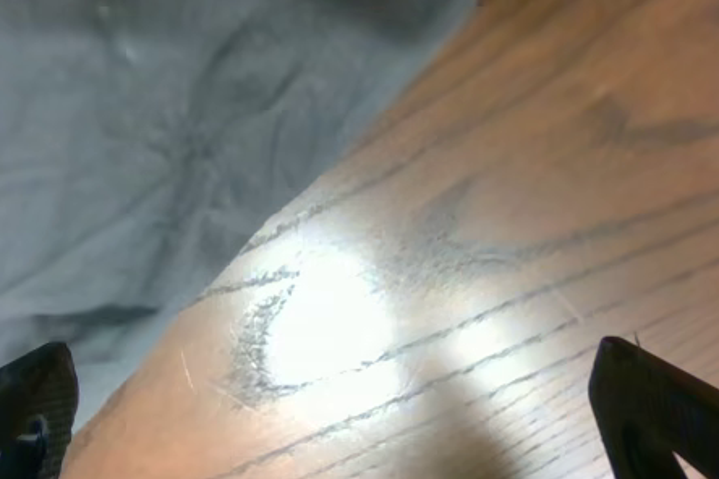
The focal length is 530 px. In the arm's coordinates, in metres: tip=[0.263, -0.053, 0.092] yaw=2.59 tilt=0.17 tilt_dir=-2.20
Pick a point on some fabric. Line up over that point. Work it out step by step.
Fabric: at (109, 65)
Where the gripper would land: (326, 214)
Error right in the image ~ -0.075 m
Error up in the image ~ 0.055 m
Image right, in the arm's axes = (cos(yaw), sin(yaw)) = (cos(2.59), sin(2.59)) = (-0.852, 0.524)
Image up, in the arm's axes = (-sin(yaw), cos(yaw)) = (-0.524, -0.852)
Move = error right * image right + error up * image up = -0.075 * (-0.852, 0.524) + 0.055 * (-0.524, -0.852) = (0.035, -0.086) m
New position = tip + move = (0.263, -0.053) + (0.035, -0.086) = (0.298, -0.139) m
Distance to move = sqrt(0.035**2 + (-0.086)**2) = 0.093 m
Lined up before moving (within 0.02 m)? 0.093 >= 0.02, so no
